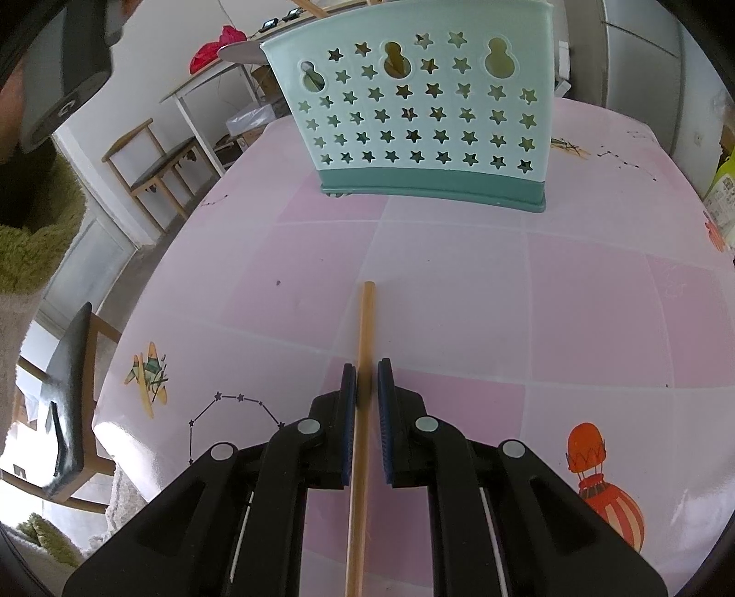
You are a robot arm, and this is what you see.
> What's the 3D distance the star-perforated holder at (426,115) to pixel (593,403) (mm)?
182 millimeters.
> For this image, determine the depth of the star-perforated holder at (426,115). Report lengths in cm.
14.3 centimeters.
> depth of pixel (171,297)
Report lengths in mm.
214 millimeters.
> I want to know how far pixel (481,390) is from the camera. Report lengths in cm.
11.4 centimeters.
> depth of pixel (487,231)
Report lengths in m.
0.163 meters.
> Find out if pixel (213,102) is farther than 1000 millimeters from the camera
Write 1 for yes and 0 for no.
1
